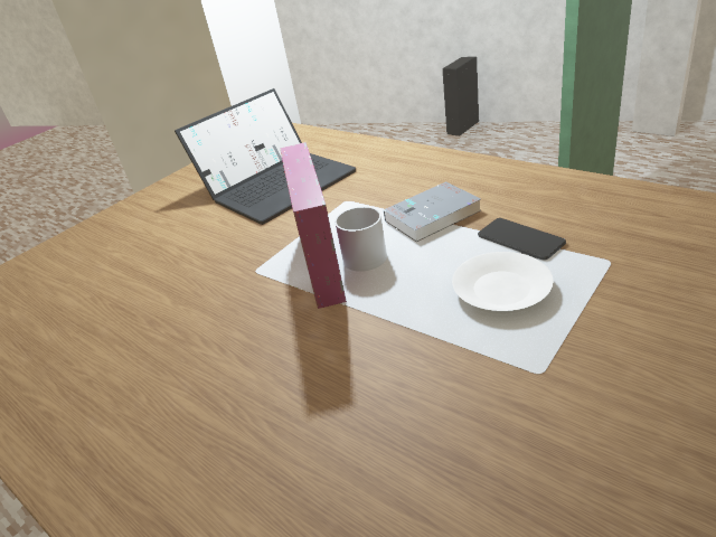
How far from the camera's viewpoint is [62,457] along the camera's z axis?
2.792 ft

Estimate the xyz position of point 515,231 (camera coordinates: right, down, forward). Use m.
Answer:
(0.310, -0.074, 1.134)

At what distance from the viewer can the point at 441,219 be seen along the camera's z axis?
1.183 meters

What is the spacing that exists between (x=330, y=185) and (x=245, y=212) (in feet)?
0.730

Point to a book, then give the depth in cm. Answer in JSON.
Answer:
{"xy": [432, 210], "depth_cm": 120.6}

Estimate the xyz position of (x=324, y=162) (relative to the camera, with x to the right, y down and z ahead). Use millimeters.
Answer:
(-88, -282, 1530)

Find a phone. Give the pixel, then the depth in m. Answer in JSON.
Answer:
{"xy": [523, 238], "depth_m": 1.108}

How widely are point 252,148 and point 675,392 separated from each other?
3.737ft

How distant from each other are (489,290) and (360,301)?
22.9cm

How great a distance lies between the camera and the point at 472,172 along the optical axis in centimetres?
138.2

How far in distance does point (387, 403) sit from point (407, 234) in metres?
0.450

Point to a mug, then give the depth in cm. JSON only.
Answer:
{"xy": [364, 242], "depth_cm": 107.9}

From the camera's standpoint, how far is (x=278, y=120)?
157.1cm

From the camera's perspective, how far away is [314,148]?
165.5cm

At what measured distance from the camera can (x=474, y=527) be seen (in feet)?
2.185

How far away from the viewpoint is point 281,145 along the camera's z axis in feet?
5.155

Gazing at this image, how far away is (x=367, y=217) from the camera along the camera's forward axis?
1144mm

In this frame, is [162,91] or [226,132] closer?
[226,132]

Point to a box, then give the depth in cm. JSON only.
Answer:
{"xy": [313, 225], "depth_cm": 94.6}

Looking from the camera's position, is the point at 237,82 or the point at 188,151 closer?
the point at 188,151
